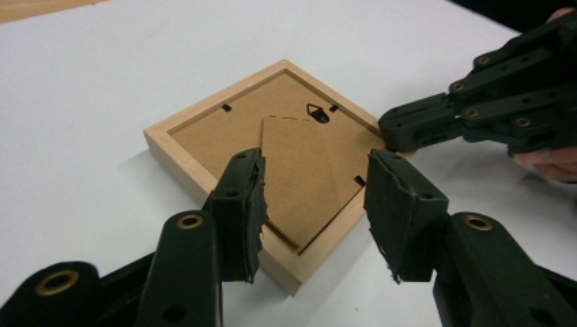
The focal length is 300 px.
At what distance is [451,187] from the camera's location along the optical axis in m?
0.213

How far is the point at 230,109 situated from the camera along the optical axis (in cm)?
19.4

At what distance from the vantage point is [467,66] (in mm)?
321

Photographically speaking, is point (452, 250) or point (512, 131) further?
point (512, 131)

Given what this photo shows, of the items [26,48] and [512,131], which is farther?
[26,48]

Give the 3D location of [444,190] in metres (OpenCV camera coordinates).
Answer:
(0.112, 0.019, 0.211)

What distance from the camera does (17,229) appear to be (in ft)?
0.513

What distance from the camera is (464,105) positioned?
0.549 ft

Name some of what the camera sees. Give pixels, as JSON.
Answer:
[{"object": "small metal hanger", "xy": [316, 113]}]

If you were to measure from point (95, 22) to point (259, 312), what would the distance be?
0.986 feet

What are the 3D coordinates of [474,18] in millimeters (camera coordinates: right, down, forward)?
(252, -198, 398)

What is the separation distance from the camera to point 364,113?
203mm

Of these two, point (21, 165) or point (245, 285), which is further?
point (21, 165)

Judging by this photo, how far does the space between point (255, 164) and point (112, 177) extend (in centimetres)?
13.2

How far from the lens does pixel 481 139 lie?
0.162 m

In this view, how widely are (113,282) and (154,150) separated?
129 mm

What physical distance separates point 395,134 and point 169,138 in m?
0.130

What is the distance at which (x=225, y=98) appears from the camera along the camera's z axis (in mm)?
194
